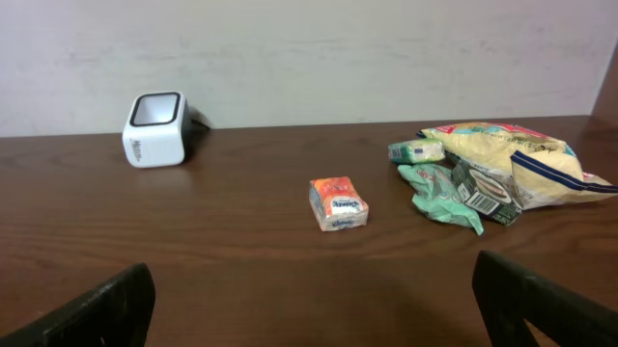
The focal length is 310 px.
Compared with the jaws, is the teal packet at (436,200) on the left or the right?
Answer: Right
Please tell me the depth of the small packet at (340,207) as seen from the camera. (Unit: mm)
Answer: About 352 millimeters
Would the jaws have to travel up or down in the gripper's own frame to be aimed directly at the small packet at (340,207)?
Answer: Down
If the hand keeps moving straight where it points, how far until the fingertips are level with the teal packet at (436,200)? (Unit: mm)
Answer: About 248 millimeters
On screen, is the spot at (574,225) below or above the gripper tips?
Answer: Above
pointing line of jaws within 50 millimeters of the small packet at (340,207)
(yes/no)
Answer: No
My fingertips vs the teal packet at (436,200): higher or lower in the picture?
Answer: Lower
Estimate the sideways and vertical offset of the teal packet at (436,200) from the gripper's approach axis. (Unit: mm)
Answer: Right 151 millimeters, down 111 millimeters
